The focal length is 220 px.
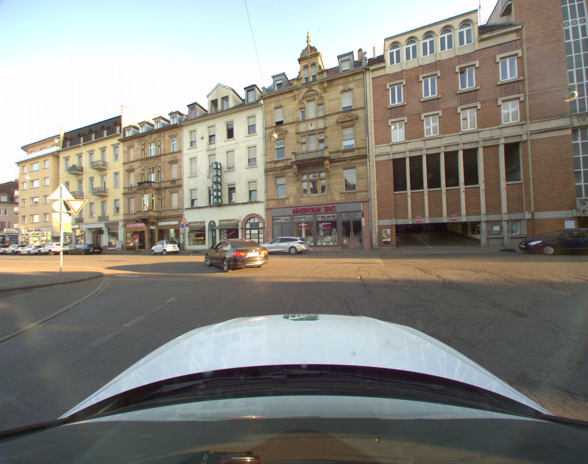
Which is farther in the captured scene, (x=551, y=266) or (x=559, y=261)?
(x=559, y=261)

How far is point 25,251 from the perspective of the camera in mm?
31779

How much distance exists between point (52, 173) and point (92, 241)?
1535 cm

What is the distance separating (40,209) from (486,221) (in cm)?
6507

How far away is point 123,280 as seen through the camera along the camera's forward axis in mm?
8806

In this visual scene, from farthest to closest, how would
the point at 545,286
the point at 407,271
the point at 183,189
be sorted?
the point at 183,189 → the point at 407,271 → the point at 545,286

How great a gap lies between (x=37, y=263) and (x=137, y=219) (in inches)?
534

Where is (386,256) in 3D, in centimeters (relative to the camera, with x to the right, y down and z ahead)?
(550, 158, 1372)

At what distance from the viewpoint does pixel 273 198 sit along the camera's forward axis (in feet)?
77.1

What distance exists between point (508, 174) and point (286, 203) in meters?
19.8

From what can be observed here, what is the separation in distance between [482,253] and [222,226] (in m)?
23.4

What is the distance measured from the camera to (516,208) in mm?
16740

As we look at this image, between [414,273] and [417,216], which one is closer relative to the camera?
[414,273]

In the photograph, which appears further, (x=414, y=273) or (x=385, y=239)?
(x=385, y=239)

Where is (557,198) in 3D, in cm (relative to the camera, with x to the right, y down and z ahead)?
(1870, -230, 1583)

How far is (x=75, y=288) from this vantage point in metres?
7.65

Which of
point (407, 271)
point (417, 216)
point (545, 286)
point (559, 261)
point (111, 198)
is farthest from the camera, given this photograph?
point (111, 198)

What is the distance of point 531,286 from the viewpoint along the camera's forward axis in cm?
562

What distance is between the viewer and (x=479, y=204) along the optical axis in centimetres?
1754

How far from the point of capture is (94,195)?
32410 millimetres

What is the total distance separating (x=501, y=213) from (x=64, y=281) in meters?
26.2

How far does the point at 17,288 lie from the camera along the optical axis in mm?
7309

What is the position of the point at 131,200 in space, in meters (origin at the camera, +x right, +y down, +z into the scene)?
(-23.93, -4.27, 31.49)
